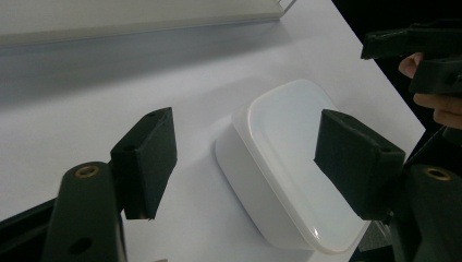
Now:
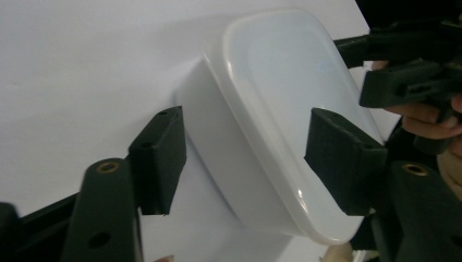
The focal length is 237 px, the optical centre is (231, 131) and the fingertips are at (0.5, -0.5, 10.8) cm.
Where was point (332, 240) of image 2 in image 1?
[335, 251]
